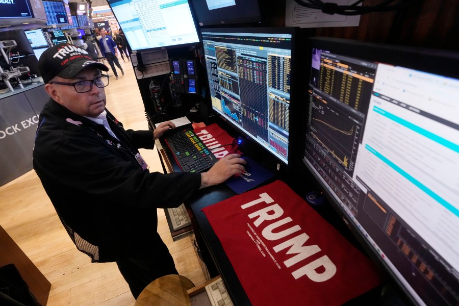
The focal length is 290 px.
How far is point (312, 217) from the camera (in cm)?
79.4
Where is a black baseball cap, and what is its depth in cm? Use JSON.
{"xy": [66, 61], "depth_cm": 92.0}
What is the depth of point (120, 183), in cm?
89.7
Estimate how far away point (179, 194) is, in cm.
90.7
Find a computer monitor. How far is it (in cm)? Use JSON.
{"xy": [253, 82], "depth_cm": 91.5}
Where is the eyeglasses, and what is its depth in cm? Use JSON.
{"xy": [86, 83], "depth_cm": 96.5}
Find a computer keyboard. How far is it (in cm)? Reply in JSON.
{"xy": [190, 151], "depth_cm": 116.2}
